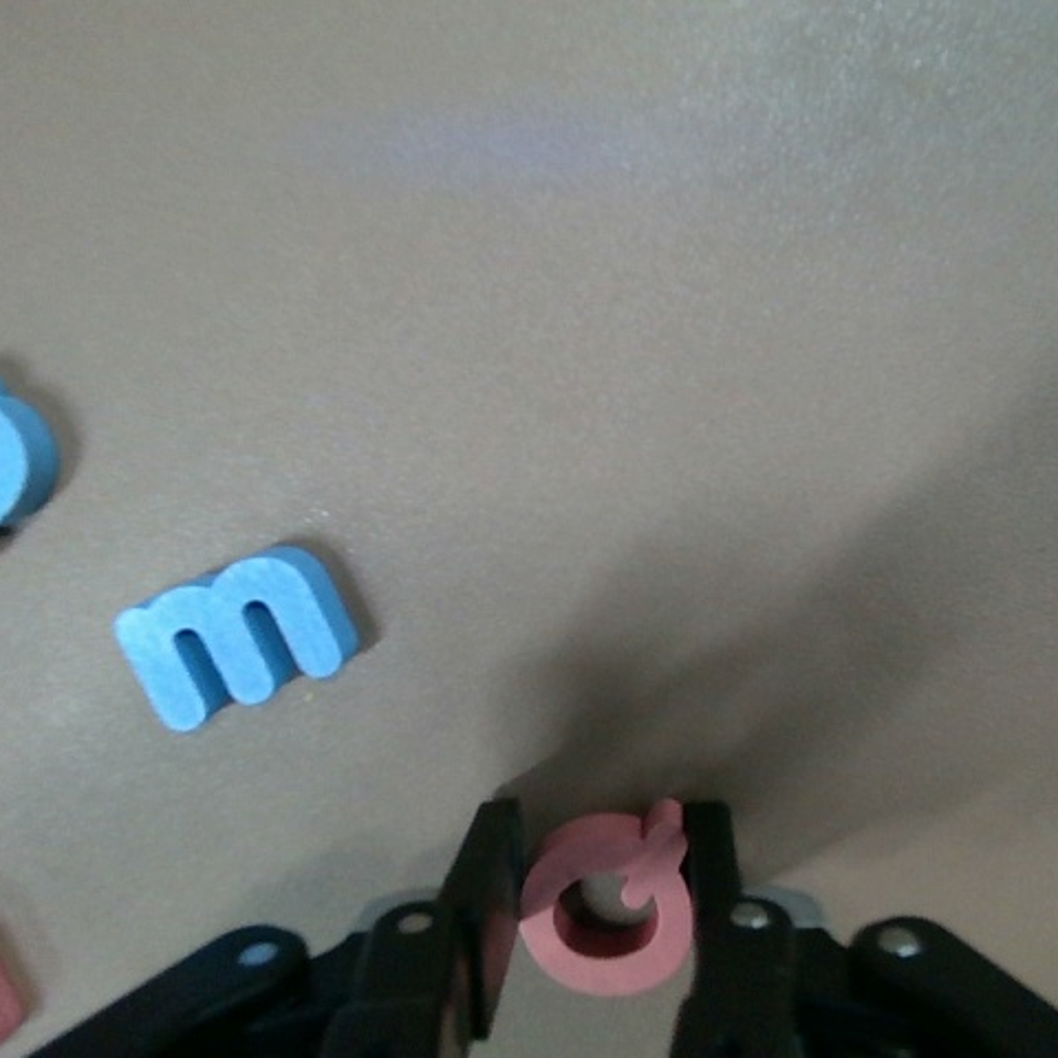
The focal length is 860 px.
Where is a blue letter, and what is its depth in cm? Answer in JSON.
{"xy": [225, 638], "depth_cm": 14.5}
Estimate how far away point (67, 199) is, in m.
0.140
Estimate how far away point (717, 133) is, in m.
0.134
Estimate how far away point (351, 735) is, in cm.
15.6
